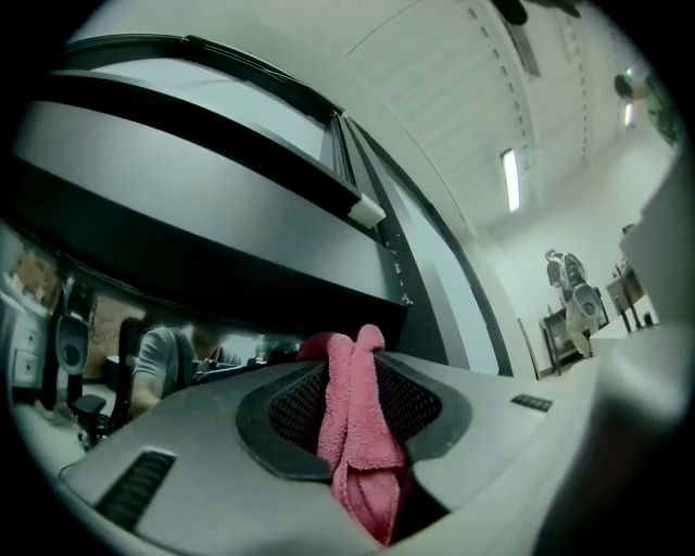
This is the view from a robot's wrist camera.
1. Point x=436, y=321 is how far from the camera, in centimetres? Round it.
Looks like 12 cm.
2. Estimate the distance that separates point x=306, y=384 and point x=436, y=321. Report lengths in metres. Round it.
The distance is about 0.10 m.
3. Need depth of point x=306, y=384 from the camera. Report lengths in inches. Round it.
I'd say 3 in.
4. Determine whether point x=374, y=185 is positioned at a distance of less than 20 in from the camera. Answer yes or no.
Yes.
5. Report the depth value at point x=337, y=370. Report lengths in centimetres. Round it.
About 10 cm.
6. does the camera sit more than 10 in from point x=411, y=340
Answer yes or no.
No.
